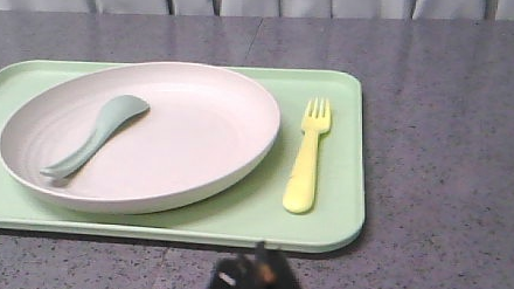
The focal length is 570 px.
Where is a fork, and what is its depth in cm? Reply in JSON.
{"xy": [298, 198], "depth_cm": 41.3}
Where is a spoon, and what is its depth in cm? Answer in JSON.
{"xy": [124, 107], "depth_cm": 52.3}
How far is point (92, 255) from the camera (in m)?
0.384
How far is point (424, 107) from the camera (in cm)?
54.3
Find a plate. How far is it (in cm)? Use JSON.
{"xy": [207, 130], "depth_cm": 51.7}
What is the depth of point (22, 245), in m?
0.396
